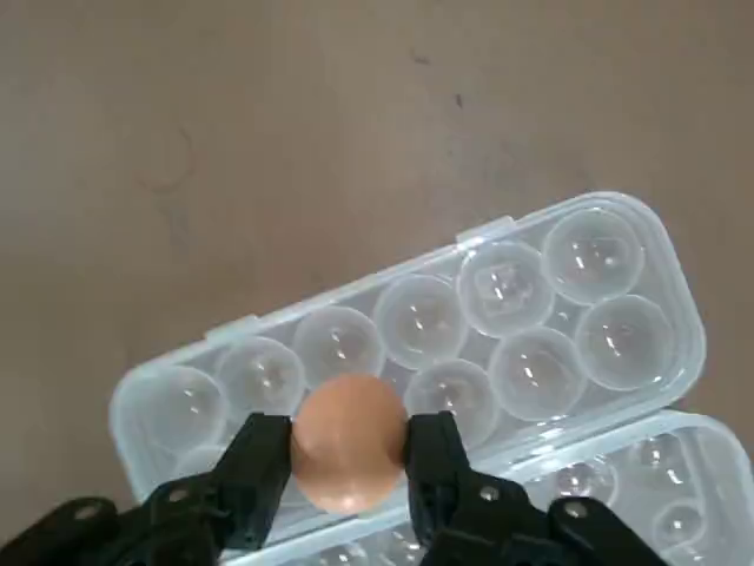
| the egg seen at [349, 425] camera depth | 131 mm |
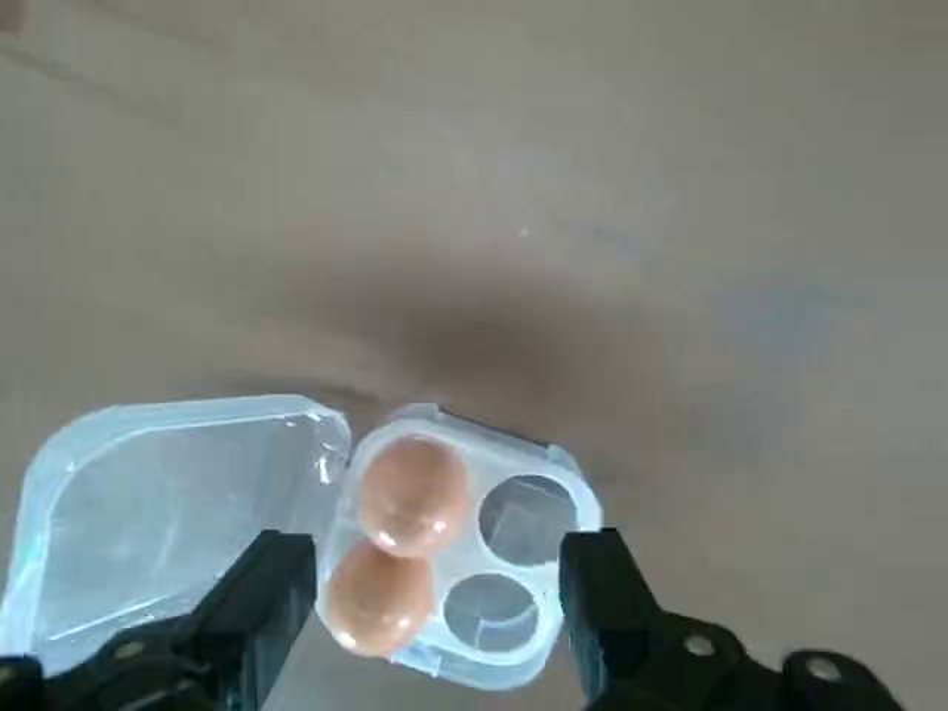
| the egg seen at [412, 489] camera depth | 206 mm |
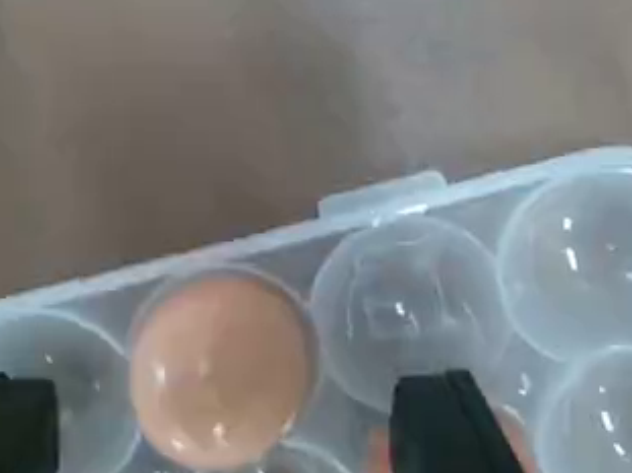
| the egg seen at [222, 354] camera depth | 176 mm |
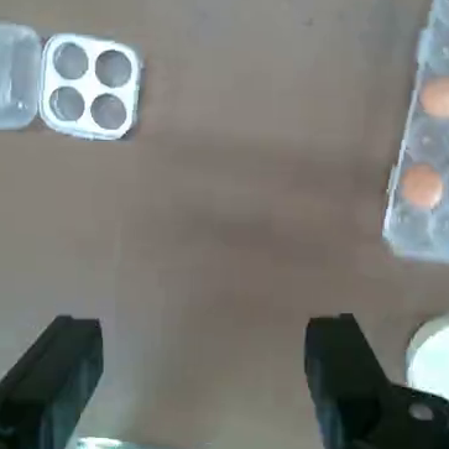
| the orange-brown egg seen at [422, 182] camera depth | 518 mm |
